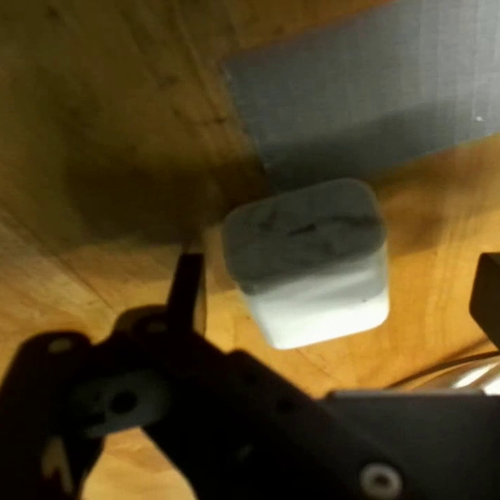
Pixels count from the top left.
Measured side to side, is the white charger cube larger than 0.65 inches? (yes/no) Yes
